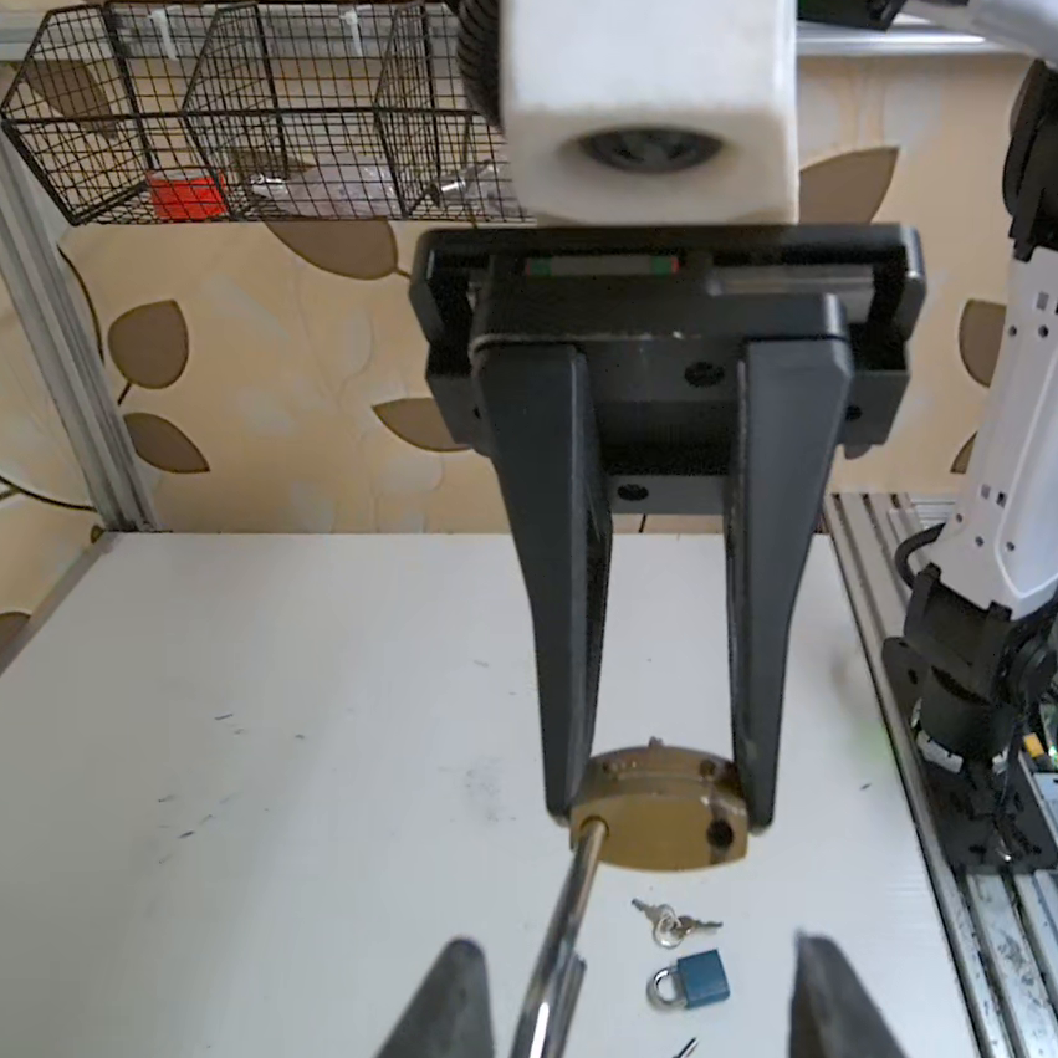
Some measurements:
Input: To get the blue lock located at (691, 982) more centred, should the arm rotate the camera a bit left?
Output: no
Input: Bucketing x into two bins where bin 0 is the left half, which does the blue lock fall in, column 1 or column 0?
Output: column 1
Input: A time-of-flight sensor at the camera times light round trips. Which gives the longer round trip: the brass padlock or the blue lock?
Output: the blue lock
